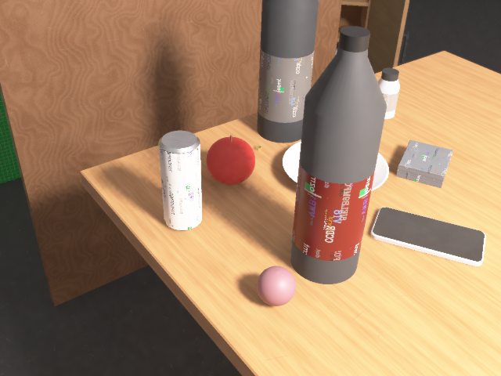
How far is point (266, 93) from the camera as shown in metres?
0.96

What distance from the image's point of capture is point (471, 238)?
797mm

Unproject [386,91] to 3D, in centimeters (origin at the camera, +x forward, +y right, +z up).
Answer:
(105.0, 24.5, 17.4)

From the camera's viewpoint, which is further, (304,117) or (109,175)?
(109,175)

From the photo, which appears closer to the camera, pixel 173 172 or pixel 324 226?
pixel 324 226

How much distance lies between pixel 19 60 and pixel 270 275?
749 millimetres

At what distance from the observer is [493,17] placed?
11.144 feet

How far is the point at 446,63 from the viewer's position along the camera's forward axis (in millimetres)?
1296

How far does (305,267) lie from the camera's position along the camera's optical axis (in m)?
0.73

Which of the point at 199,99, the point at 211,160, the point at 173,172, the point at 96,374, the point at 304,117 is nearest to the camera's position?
the point at 304,117

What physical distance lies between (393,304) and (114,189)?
0.44 meters

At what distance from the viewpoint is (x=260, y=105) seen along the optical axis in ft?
3.25

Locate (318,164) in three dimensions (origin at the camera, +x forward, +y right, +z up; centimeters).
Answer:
(63.5, 7.5, 2.5)

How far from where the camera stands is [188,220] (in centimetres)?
79.2

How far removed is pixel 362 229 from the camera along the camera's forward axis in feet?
2.31

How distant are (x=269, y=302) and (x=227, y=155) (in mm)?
258

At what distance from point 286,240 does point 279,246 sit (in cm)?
1.7
